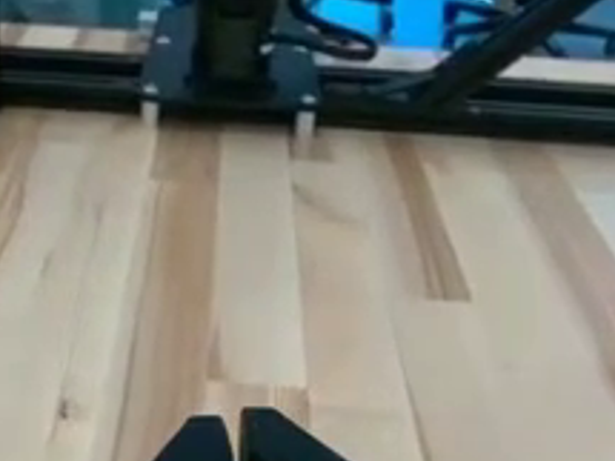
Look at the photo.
Operator: Estimate how far from the lens point x=267, y=161 is. (Unit: meters)
Robot: Point x=267, y=161 sits 0.610 metres from the camera.
Operator: Please tell me the depth of point x=7, y=282 as seen from the camera. (Unit: meters)
Robot: By my estimate, point x=7, y=282 is 0.448 metres from the camera.
Operator: please estimate depth for point x=539, y=127
(Unit: meters)
Robot: Point x=539, y=127 has a depth from the camera of 0.689 metres.
Operator: Say how far point x=281, y=18 is from point x=195, y=115. (Unit: meters)
Robot: The estimated distance from point x=195, y=115 to point x=281, y=18 is 0.108 metres.
